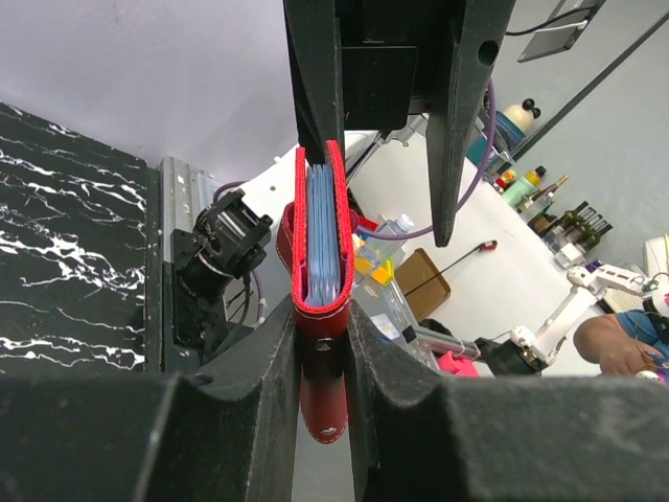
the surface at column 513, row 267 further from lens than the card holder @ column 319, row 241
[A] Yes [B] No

[A]

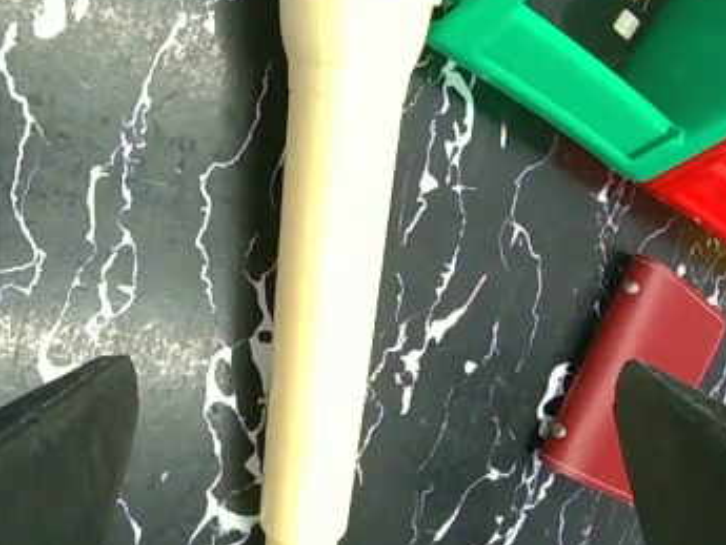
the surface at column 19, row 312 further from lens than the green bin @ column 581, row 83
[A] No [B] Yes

[A]

